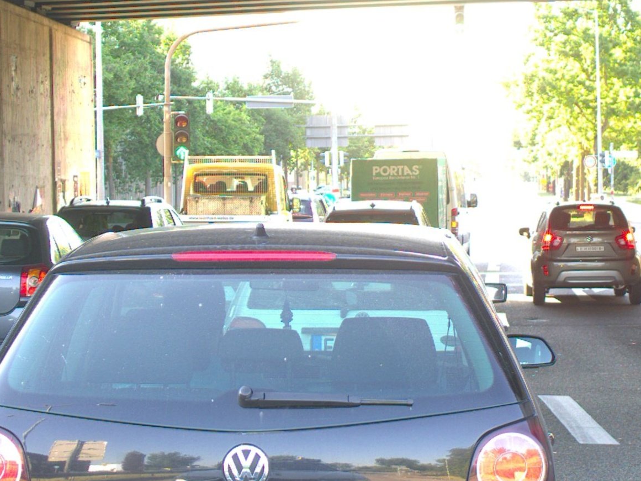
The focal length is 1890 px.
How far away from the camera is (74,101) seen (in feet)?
115

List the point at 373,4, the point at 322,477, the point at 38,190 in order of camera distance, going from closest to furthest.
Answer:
the point at 322,477 → the point at 38,190 → the point at 373,4

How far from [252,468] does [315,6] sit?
32.1 m

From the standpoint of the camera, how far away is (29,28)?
31630mm

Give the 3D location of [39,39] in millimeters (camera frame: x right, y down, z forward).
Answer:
(-4792, -3403, 32210)

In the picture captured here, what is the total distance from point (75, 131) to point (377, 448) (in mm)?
30938

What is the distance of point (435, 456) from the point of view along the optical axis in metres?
4.43

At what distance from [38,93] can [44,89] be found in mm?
492

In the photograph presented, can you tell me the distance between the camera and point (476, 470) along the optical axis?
446 centimetres

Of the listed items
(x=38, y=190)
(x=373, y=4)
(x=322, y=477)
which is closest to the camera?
(x=322, y=477)

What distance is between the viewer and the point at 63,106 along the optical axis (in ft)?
112

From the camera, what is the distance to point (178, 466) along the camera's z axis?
14.3 ft

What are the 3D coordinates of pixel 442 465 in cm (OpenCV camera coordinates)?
(29, 52, 444)

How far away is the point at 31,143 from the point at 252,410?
90.3 feet

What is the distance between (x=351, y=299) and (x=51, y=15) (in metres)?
29.0

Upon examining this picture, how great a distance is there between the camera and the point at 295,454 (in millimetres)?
4427

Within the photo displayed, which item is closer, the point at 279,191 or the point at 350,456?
the point at 350,456

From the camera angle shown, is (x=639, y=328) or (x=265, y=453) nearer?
(x=265, y=453)

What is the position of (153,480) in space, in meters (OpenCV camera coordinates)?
(-0.40, 0.57, 4.49)

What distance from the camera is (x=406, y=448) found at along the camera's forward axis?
4.42m

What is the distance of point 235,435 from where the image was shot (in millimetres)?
4391

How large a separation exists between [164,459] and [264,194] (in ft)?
104

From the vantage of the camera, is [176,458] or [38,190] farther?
[38,190]
